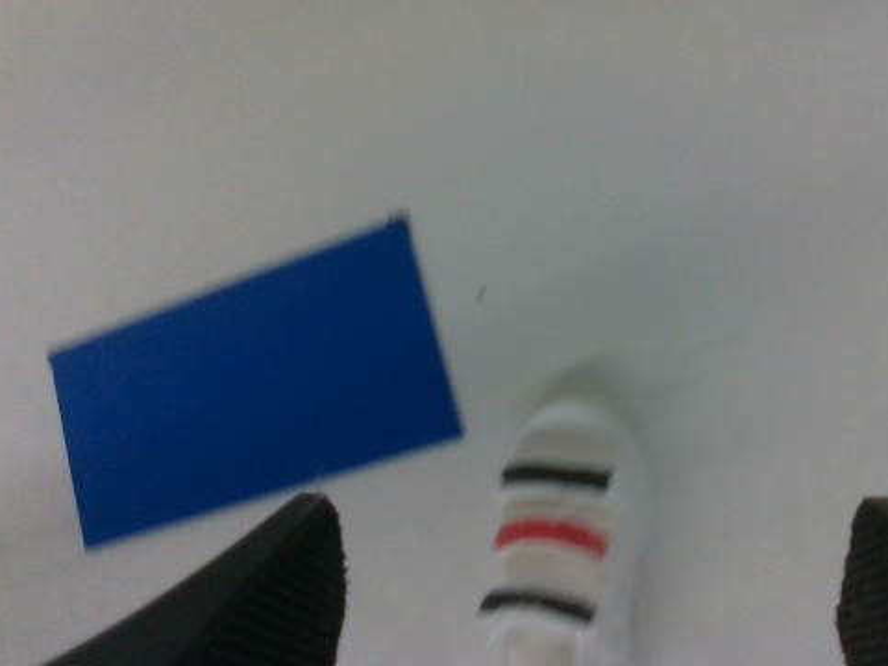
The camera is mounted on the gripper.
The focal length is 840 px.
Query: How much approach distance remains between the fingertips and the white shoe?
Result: 5 inches.
